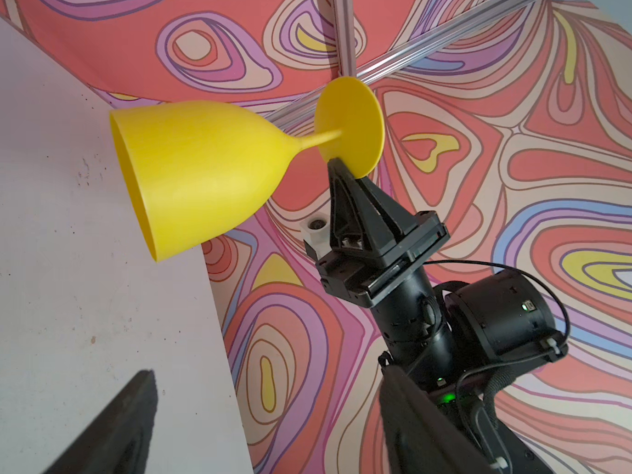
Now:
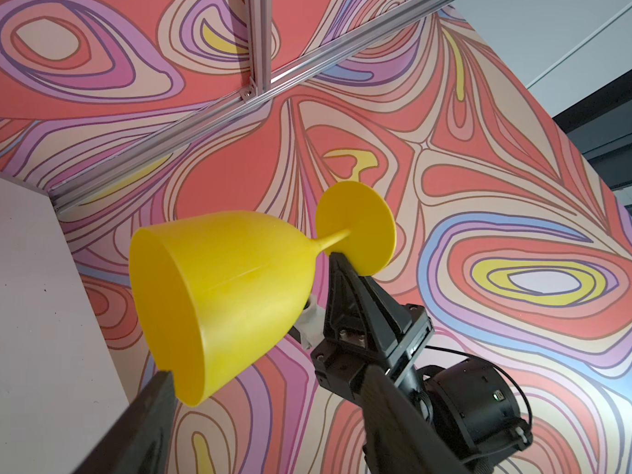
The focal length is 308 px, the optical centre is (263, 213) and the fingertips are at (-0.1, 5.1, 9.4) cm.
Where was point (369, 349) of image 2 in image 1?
[366, 249]
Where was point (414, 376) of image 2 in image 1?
[419, 280]
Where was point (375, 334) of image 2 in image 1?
[370, 233]
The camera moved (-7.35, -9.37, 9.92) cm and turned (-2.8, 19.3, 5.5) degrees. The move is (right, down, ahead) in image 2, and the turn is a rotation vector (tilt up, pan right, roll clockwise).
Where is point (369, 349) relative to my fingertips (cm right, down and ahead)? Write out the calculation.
Same point in image 1: (366, 249)
Lens distortion: small
With the camera's turn undone = (366, 249) rotated by (2.8, -19.3, -5.5) degrees = (261, 228)
Parallax in y = 228 − 349 = -121 px
Pixels from centre = 228 − 213 = 15 px
Depth = (focal length × move down − pixels from centre × move ahead) / parallax = (308 × (-9.37) − 15 × 9.92) / (-121) = (-2885.96 − 148.8) / (-121) = -3034.76 / (-121) = 25.1 cm
Right of the camera ≈ 8.7 cm
Down from the camera ≈ 10.3 cm
From the fingertips = (right, down, depth) − fingertips = (8.7, 10.3, 25.1) − (-0.1, 5.1, 9.4) = (8.8, 5.2, 15.7) cm
Between the fingers? no
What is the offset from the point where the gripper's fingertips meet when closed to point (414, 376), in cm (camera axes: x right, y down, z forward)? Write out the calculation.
Same point in image 1: (419, 280)
Lens distortion: small
With the camera's turn undone = (419, 280) rotated by (2.8, -19.3, -5.5) degrees = (308, 249)
Parallax in y = 249 − 376 = -127 px
Pixels from centre = 249 − 213 = 36 px
Depth = (focal length × move down − pixels from centre × move ahead) / parallax = (308 × (-9.37) − 36 × 9.92) / (-127) = (-2885.96 − 357.12) / (-127) = -3243.08 / (-127) = 25.5 cm
Right of the camera ≈ 12.5 cm
Down from the camera ≈ 12.6 cm
From the fingertips = (right, down, depth) − fingertips = (12.5, 12.6, 25.5) − (-0.1, 5.1, 9.4) = (12.6, 7.5, 16.1) cm
Between the fingers? no
